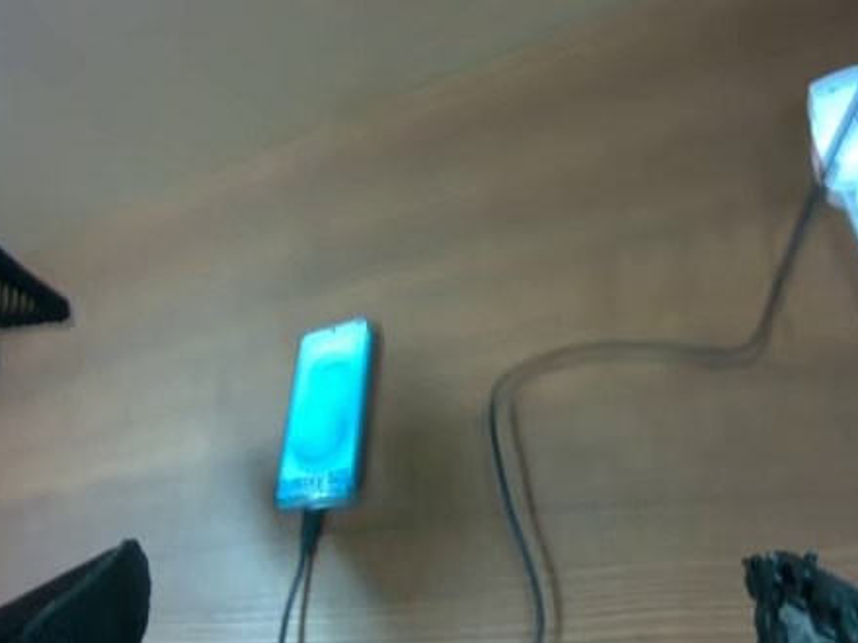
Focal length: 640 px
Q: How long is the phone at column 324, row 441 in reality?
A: Maybe 149 mm.
